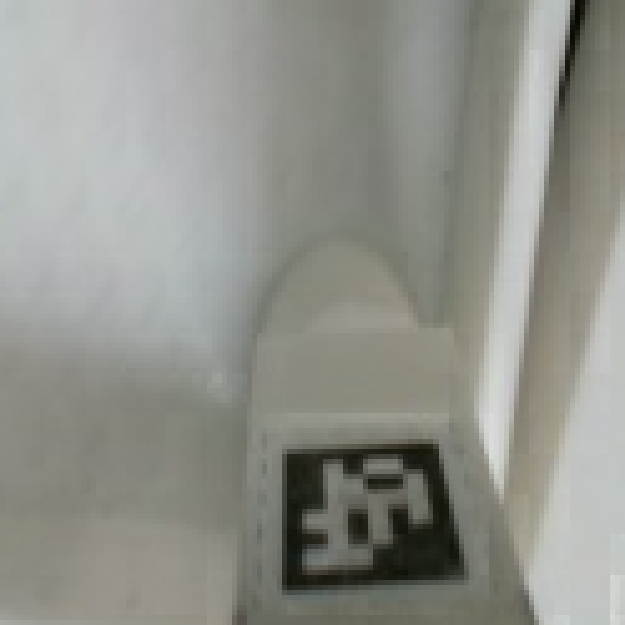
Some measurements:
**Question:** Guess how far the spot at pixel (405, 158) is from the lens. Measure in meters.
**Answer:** Around 0.146 m

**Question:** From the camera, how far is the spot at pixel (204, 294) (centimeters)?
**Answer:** Around 14.6 cm

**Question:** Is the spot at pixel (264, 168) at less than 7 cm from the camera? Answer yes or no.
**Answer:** No

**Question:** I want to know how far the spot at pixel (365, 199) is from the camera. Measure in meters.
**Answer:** Around 0.146 m

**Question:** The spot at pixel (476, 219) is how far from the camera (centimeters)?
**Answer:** Around 13.3 cm

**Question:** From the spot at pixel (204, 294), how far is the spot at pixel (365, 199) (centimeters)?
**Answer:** Around 3.1 cm

